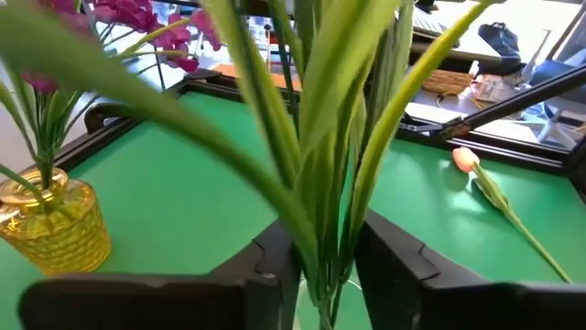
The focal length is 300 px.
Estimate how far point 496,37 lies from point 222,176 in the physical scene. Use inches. About 125.1 in.
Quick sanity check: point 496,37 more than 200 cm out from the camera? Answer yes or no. yes
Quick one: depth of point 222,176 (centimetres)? Around 42.2 cm.
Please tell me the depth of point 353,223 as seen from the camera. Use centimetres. It's roughly 8.8 cm from the lens.
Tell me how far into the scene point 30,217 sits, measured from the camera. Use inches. It's roughly 9.4 in from the lens.
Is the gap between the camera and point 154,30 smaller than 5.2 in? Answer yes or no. no
